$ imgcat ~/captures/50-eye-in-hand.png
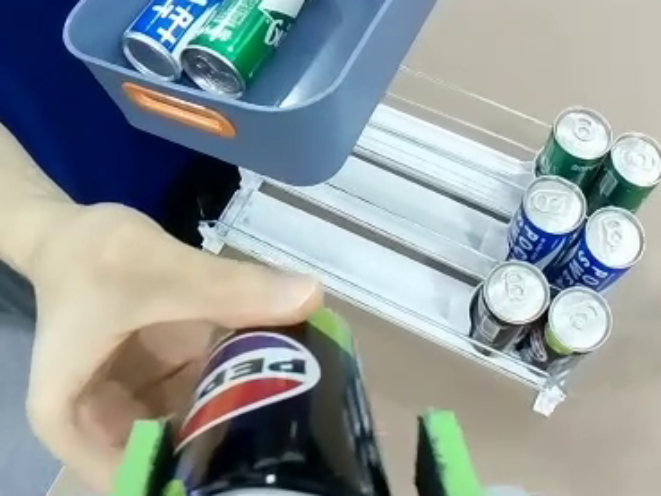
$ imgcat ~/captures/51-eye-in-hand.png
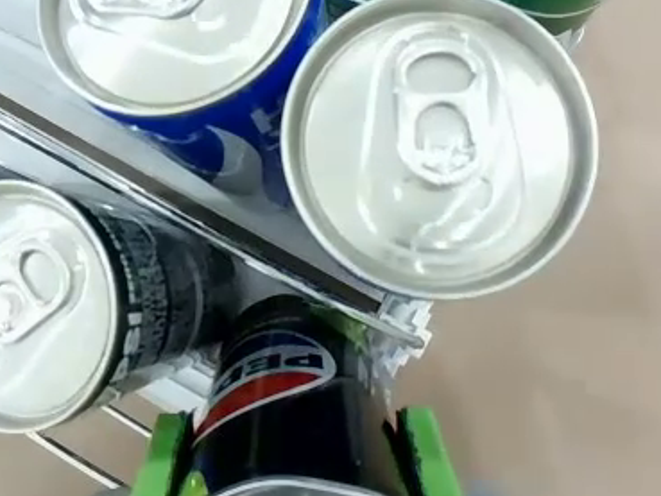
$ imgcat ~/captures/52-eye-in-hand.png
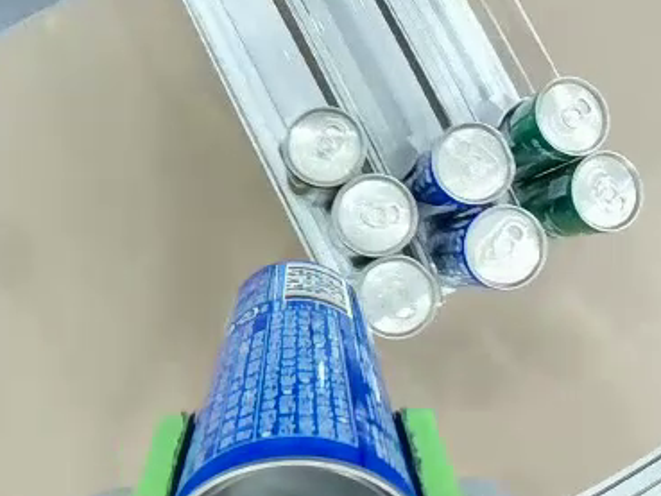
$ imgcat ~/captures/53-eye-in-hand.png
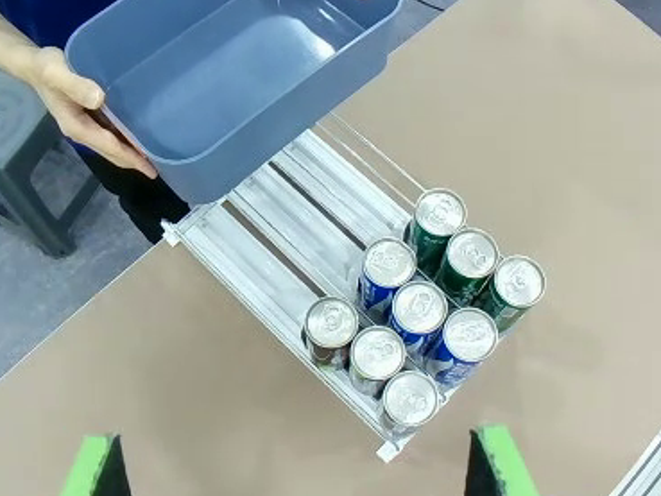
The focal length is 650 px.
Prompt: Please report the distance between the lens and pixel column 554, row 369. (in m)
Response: 0.714 m

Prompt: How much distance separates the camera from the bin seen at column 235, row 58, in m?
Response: 0.636 m

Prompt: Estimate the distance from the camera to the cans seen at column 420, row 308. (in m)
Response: 0.596 m

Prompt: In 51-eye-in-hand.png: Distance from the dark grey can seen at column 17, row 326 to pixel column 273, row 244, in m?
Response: 0.129 m

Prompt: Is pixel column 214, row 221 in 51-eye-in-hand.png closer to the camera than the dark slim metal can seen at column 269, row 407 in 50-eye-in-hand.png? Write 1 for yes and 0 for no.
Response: 0

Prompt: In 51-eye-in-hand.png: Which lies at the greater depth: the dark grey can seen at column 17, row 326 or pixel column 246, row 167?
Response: Pixel column 246, row 167

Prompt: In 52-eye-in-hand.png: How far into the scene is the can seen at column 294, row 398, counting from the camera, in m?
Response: 0.134 m

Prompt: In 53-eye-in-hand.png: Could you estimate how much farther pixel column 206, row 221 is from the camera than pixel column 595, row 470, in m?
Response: 0.110 m

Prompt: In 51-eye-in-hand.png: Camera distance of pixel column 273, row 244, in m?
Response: 0.241 m

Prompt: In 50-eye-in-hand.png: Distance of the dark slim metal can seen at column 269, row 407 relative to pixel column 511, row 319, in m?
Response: 0.379 m

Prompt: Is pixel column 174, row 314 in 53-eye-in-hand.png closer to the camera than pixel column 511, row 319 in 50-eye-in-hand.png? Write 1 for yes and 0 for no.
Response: 0

